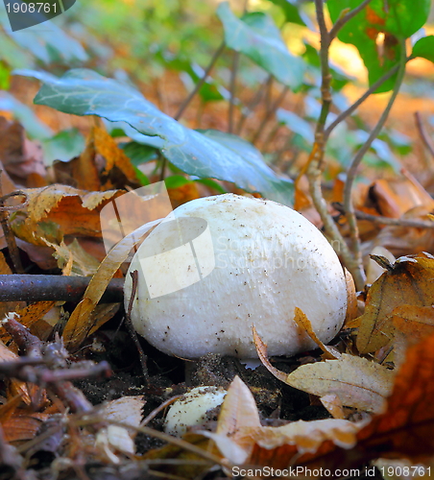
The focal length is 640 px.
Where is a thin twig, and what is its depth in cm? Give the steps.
Pixel: (359, 159)
Endpoints: (357, 286), (403, 40)
Size in pixels = sqrt((403 - 357)^2 + (286 - 40)^2) = 250 px
True size ≈ 10.0 cm
Depth = focal length * true size / size in pixels = 640 * 10.0 / 250 = 25.6 cm
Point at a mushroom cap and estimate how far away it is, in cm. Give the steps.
Pixel: (234, 280)
Endpoints: (125, 282), (344, 276)
Size in pixels = sqrt((344 - 125)^2 + (282 - 276)^2) = 219 px
True size ≈ 6.5 cm
Depth = focal length * true size / size in pixels = 640 * 6.5 / 219 = 19.0 cm
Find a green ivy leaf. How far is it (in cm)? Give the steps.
Pixel: (163, 131)
Endpoints: (21, 71), (292, 192)
Size in pixels = sqrt((292 - 21)^2 + (192 - 71)^2) = 297 px
True size ≈ 11.1 cm
Depth = focal length * true size / size in pixels = 640 * 11.1 / 297 = 23.9 cm
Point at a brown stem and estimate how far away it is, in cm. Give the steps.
Pixel: (132, 326)
Endpoints: (130, 273), (146, 382)
Size in pixels = sqrt((146 - 130)^2 + (382 - 273)^2) = 110 px
True size ≈ 3.3 cm
Depth = focal length * true size / size in pixels = 640 * 3.3 / 110 = 19.2 cm
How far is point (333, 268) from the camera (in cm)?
19.9
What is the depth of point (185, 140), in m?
0.230
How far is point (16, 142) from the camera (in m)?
0.305
